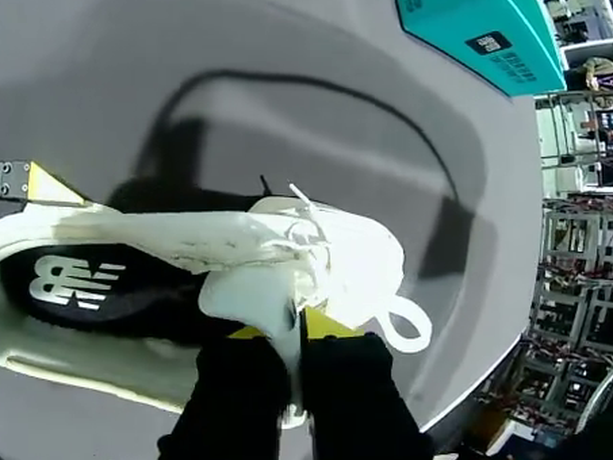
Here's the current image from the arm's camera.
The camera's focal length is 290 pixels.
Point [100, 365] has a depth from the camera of 10cm.
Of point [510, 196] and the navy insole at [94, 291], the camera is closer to the navy insole at [94, 291].
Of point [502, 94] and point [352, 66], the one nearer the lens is point [352, 66].
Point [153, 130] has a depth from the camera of 17cm.
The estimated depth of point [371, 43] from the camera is 25cm.
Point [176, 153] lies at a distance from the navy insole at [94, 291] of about 11cm.
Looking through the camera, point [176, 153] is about 18cm away.
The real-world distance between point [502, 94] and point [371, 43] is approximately 37cm.
